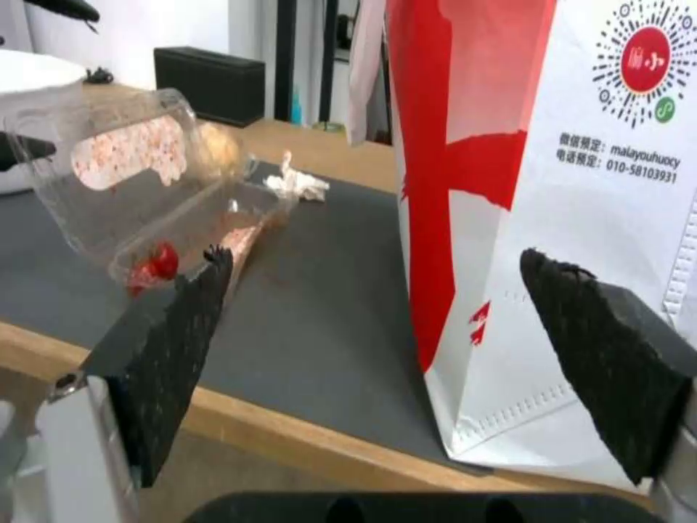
> Estimate depth: the bag @ (581,182). Answer in mm.
Approx. 174 millimetres.
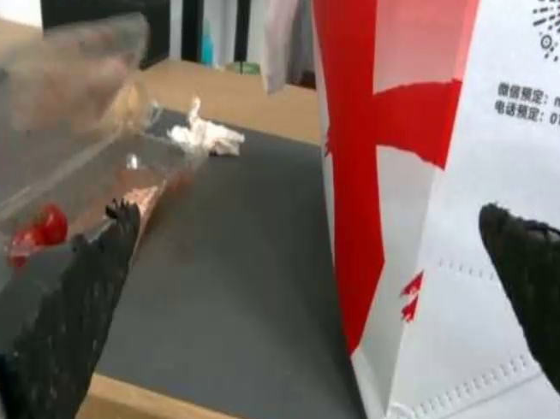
> Estimate depth: the bag @ (517,125). Answer in mm.
Approx. 184 millimetres.
